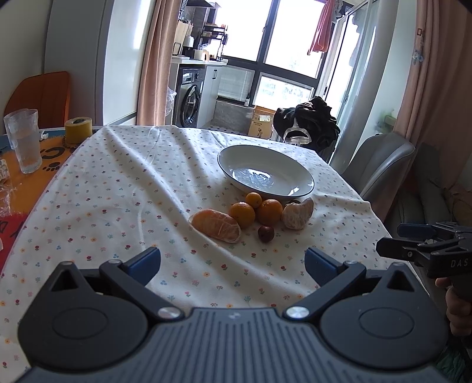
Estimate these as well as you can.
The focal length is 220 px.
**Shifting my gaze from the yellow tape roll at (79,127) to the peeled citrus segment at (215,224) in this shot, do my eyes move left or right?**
right

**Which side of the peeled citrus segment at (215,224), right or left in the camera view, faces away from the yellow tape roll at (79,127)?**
right

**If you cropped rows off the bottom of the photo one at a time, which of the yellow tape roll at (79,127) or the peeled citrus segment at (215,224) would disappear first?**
the peeled citrus segment

